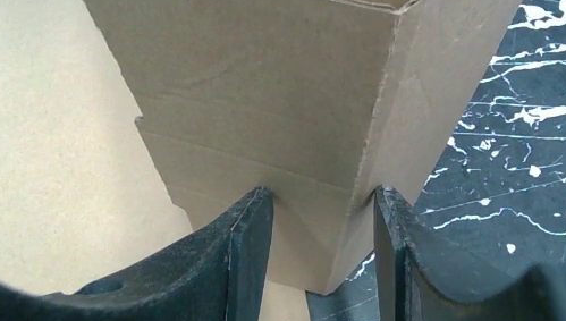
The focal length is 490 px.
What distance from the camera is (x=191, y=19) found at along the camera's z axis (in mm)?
102

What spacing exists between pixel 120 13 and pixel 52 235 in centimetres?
17.7

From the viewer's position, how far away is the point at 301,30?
9.3 centimetres

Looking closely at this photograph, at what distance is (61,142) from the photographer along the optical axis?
27.9cm

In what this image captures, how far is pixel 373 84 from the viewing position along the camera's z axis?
9.7 cm

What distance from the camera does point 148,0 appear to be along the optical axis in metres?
0.101

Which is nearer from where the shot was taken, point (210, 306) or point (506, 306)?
point (506, 306)

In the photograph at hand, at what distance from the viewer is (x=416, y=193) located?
8.68 inches

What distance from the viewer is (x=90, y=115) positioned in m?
0.286

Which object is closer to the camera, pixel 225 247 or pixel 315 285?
pixel 225 247

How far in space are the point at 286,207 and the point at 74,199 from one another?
14.7 cm

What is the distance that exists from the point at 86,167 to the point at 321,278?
14.1cm

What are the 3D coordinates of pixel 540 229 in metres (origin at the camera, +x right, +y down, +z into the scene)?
(0.132, 0.036, 0.240)

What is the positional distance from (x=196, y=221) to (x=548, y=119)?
0.208 m

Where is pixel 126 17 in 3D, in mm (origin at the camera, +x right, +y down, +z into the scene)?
(-33, -31, 109)

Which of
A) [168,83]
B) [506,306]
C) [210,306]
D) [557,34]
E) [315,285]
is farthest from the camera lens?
[557,34]

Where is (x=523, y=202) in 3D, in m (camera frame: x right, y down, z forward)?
(0.127, 0.023, 0.247)

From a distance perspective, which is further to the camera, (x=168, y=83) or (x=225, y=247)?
(x=168, y=83)

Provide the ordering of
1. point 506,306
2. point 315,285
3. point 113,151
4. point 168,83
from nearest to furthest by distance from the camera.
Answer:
point 506,306 → point 168,83 → point 315,285 → point 113,151

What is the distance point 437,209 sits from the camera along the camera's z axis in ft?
0.815

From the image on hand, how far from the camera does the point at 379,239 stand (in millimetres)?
128
